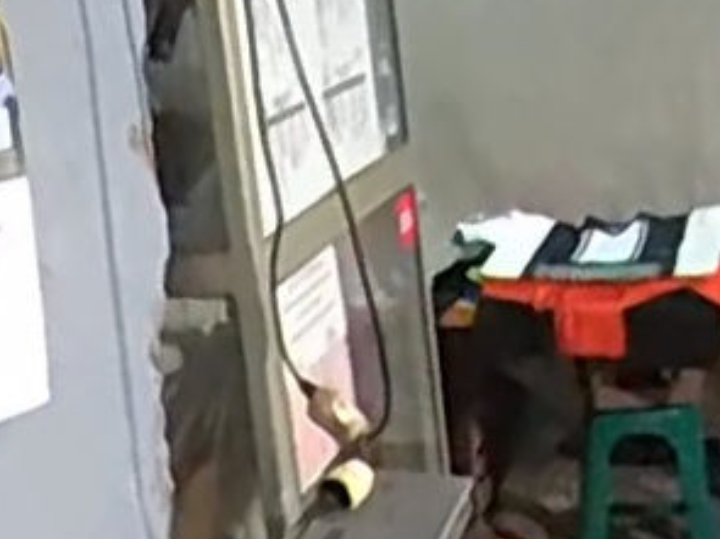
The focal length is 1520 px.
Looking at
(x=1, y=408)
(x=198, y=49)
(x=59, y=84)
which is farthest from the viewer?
(x=198, y=49)

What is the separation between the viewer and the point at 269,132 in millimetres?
1649

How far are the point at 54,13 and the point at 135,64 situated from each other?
0.144m

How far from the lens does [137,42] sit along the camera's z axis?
1.560 meters

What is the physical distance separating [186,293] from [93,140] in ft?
0.995

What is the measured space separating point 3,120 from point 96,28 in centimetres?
36.8

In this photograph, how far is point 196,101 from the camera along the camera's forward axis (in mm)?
1646

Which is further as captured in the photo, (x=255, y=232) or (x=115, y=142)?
(x=255, y=232)

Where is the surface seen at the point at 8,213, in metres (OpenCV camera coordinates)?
(-0.271, -0.043, 1.155)

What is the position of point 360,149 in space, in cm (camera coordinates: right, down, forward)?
(0.0, -15.3, 195.1)

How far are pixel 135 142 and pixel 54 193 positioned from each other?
0.130 metres

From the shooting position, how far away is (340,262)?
1991mm

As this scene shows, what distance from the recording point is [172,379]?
68.94 inches

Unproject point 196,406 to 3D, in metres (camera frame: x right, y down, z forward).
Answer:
(-0.188, 0.157, 1.742)

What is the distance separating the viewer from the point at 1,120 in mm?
1133

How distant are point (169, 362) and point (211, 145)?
0.878ft

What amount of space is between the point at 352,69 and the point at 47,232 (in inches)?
22.93

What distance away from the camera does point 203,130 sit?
1.658 meters

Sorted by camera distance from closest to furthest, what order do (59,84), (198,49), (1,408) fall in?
1. (1,408)
2. (59,84)
3. (198,49)

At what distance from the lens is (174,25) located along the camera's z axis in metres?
1.597

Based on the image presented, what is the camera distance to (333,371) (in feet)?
5.883

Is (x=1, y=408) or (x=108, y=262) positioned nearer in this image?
(x=1, y=408)

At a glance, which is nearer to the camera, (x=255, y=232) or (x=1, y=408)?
(x=1, y=408)
